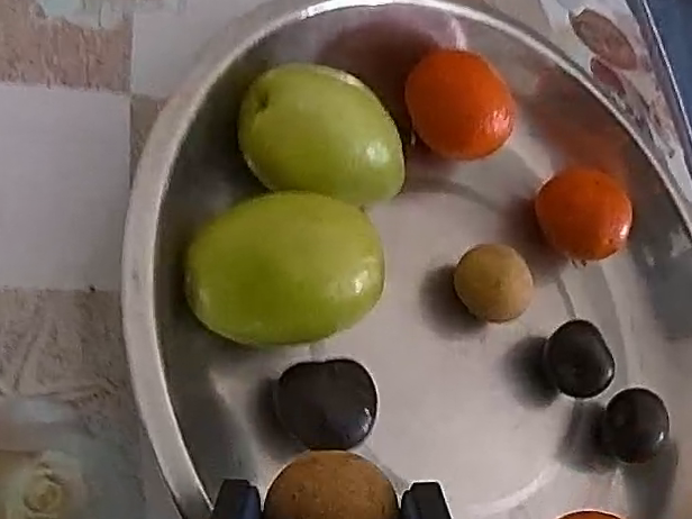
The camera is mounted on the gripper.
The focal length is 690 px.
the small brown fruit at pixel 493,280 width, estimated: 2.6 centimeters
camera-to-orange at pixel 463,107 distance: 21.3 centimeters
